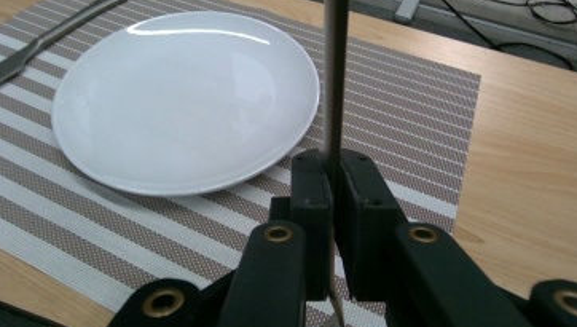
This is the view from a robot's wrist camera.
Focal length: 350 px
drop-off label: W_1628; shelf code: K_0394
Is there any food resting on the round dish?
No, the dish is empty.
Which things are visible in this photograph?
The photograph shows a white plate, a striped placemat, a metal utensil, a wooden table, some dark cables and a black gripper holding a thin metal object.
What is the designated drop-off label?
The drop-off label is W_1628.
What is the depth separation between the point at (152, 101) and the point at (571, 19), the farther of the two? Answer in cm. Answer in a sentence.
My estimate is 115.8 centimetres.
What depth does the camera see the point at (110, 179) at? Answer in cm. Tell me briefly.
22.3 centimetres or so.
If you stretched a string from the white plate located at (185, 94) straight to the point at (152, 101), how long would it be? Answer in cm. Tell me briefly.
roughly 2.7 centimetres
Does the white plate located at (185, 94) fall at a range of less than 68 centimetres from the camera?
yes
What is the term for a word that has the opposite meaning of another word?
An antonym
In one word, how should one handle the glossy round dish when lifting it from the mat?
Carefully
